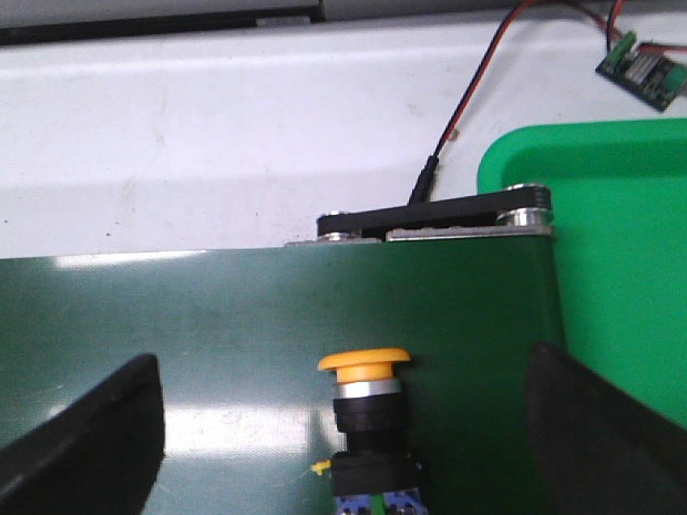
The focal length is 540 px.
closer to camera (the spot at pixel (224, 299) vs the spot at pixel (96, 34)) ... The spot at pixel (224, 299)
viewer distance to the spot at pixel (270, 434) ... 239 millimeters
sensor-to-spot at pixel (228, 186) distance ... 349 millimeters
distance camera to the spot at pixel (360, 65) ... 371 millimeters
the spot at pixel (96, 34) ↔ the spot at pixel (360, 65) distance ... 199 millimeters
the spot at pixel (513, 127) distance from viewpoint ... 346 millimeters
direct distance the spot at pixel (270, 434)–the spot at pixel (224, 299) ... 65 millimeters
